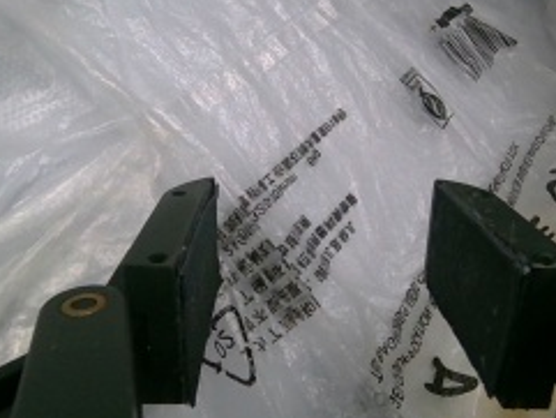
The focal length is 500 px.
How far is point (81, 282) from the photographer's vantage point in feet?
0.345

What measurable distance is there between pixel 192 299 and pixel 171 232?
0.037ft

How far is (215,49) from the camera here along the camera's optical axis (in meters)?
0.140

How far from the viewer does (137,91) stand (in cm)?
12.5

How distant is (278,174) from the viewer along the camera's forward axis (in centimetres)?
13.6

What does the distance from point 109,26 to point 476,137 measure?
0.405ft

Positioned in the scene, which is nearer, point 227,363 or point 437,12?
point 227,363

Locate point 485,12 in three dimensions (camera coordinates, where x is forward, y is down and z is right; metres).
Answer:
(0.202, -0.079, 0.084)

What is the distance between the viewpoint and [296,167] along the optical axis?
0.139m

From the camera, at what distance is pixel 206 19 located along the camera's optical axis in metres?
0.142

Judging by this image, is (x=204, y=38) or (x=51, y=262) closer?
(x=51, y=262)

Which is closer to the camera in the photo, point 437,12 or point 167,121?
point 167,121

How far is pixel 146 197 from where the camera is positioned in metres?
0.117

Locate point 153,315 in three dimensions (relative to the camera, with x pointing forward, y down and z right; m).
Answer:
(0.072, 0.015, -0.018)

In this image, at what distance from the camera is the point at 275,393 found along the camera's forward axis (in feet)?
0.377

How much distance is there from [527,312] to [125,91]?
0.329 ft
